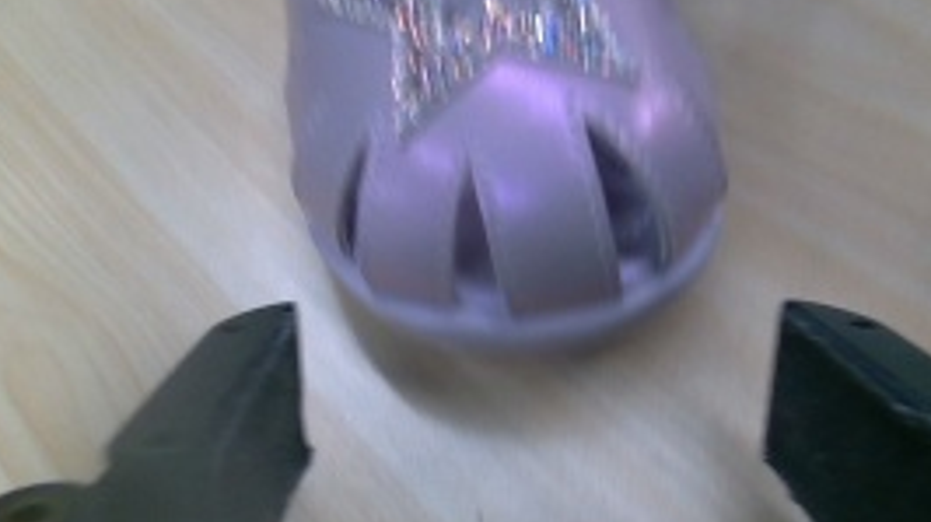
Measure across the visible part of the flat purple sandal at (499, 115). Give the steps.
True size ≈ 6.6 cm
Edges: (288, 115), (712, 115)
Apparent size = 712 − 288 = 424 px
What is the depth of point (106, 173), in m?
0.161
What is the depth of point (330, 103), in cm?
11.6
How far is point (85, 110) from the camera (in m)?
0.172
